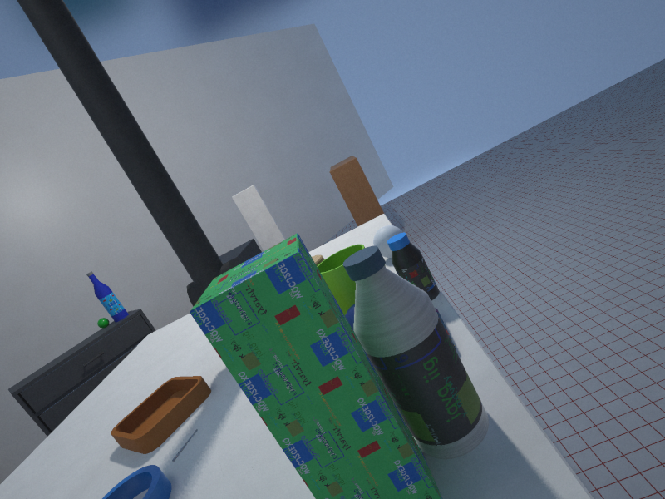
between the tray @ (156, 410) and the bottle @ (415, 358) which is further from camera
The tray.

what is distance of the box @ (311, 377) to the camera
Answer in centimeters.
22.7 centimeters.

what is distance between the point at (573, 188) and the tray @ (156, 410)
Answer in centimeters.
264.6 centimeters.

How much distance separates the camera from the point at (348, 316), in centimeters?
48.9 centimeters.

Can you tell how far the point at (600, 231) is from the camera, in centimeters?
183.6 centimeters.

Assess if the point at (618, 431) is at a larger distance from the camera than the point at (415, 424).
Yes.

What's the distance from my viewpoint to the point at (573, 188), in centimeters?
244.8 centimeters.

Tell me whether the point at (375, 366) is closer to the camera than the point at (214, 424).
Yes.

